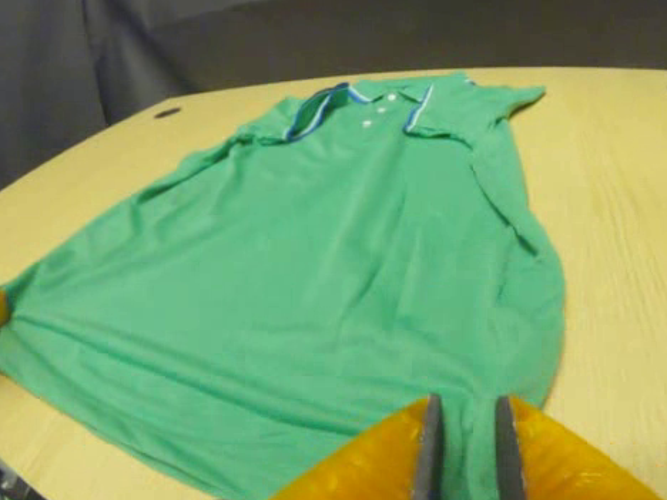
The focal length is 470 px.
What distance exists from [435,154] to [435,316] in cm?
21.0

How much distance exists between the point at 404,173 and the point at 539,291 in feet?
0.60

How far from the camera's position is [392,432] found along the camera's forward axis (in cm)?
12.6

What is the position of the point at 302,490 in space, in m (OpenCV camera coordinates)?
(-0.012, 0.066, 0.098)

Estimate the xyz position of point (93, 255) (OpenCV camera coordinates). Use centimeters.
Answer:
(-20.2, 0.9, 34.0)

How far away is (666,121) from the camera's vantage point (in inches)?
13.94

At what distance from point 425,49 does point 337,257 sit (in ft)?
1.80

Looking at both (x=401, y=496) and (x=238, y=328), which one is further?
(x=238, y=328)

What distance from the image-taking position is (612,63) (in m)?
0.54

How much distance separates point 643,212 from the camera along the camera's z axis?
0.24 meters

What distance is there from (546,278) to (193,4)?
89.6 centimetres

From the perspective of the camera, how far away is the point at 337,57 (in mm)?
720

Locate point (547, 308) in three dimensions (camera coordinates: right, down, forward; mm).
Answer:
(97, 32, 193)

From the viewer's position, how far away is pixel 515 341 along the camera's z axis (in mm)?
182

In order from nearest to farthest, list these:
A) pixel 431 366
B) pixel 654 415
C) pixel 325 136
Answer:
pixel 654 415, pixel 431 366, pixel 325 136

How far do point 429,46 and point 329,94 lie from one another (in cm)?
23.0

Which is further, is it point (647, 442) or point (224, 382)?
point (224, 382)

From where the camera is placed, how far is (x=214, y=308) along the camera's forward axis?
0.25m

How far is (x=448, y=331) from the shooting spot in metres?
0.20

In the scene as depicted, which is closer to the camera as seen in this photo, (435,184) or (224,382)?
(224,382)

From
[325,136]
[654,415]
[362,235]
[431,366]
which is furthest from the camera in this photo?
[325,136]

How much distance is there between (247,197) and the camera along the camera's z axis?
14.84 inches

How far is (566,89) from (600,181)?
0.29m
